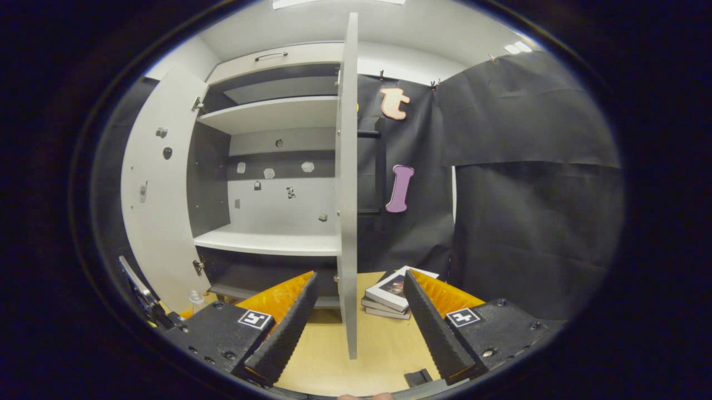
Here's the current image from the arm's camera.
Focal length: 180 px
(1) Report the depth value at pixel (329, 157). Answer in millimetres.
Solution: 590 millimetres
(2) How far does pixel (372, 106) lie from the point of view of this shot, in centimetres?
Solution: 89 centimetres
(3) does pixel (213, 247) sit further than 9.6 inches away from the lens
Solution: yes
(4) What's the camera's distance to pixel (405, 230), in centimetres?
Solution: 98 centimetres
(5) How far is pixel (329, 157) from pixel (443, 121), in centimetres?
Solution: 79 centimetres
